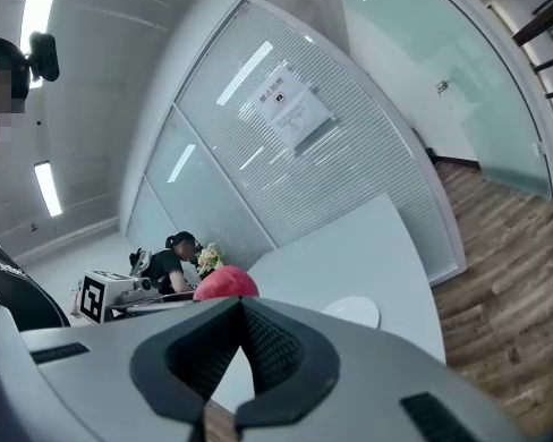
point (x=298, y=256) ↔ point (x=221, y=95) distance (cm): 124
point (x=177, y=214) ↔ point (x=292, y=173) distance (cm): 143
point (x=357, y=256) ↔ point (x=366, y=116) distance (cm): 76
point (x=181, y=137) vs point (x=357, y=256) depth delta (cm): 80
